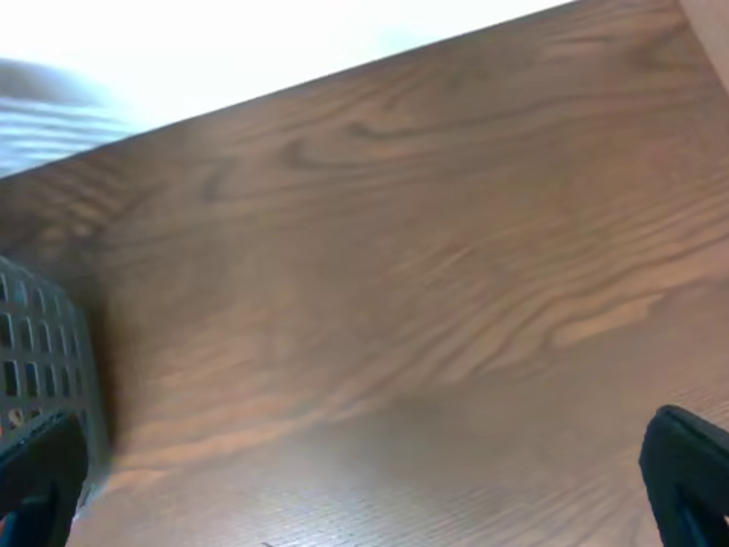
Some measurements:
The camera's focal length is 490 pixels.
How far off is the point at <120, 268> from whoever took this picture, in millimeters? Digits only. 515
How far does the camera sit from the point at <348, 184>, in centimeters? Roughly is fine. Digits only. 52
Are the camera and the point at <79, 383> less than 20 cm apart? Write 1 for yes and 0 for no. 0
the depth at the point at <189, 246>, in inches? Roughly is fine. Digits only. 20
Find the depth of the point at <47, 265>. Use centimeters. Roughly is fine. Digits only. 52
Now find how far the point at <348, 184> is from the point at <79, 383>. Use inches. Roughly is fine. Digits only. 12
